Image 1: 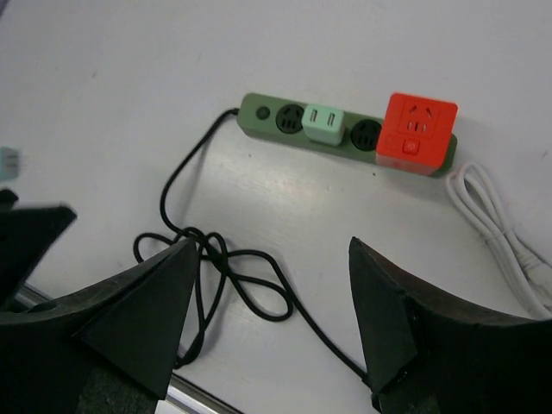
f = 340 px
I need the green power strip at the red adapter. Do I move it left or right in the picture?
right
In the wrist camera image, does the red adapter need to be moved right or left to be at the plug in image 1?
left
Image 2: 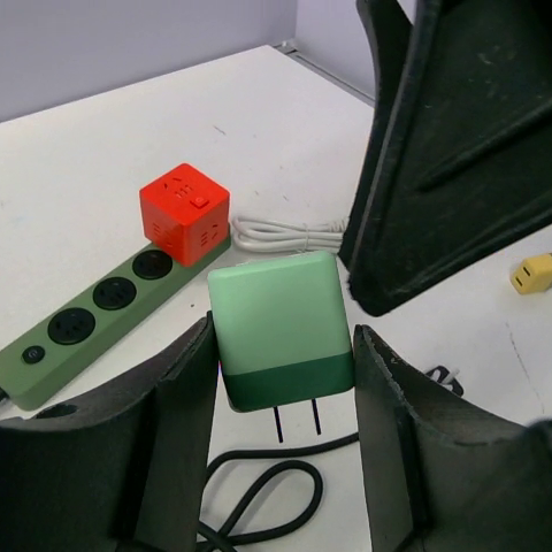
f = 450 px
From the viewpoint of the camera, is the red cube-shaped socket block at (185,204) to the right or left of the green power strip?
right
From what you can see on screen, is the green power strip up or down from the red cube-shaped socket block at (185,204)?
down
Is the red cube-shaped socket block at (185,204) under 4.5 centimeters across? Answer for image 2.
No.
